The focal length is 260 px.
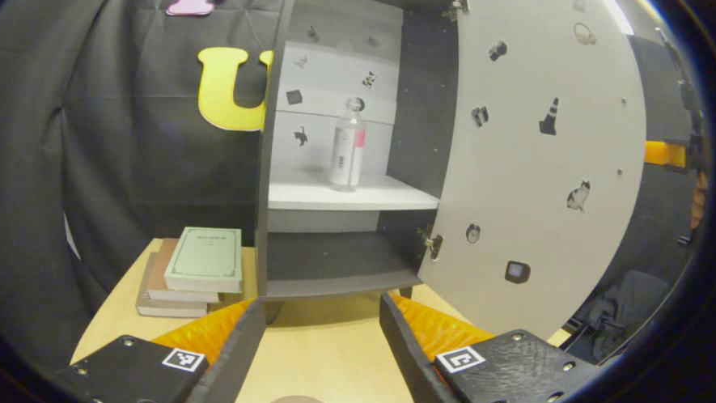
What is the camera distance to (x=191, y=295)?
1.458 ft

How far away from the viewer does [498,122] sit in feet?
1.261

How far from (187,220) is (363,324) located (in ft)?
2.181

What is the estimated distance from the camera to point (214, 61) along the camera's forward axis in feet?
2.063

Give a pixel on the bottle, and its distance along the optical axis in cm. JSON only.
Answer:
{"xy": [347, 148], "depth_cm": 51.0}

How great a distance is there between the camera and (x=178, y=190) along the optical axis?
0.693 metres

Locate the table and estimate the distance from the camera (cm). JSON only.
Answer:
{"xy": [324, 363], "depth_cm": 42.1}

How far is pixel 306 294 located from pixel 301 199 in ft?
0.691

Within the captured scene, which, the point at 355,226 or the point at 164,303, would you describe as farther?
the point at 355,226

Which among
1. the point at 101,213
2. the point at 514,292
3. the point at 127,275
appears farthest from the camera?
the point at 101,213

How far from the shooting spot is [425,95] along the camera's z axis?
0.589 metres

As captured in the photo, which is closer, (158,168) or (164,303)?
(164,303)

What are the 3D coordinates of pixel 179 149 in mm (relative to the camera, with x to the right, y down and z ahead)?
(-561, -175, 658)

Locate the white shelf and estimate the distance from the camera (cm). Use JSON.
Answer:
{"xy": [349, 199], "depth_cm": 46.2}

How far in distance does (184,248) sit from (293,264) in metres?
0.286

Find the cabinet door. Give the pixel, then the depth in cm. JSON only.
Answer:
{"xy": [534, 144], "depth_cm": 32.4}

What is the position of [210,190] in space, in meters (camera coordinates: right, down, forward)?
(-0.474, -0.030, 0.740)

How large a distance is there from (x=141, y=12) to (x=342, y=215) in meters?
1.131

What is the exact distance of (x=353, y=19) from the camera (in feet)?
1.961

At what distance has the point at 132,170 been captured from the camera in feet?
1.962

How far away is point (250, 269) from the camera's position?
0.701m
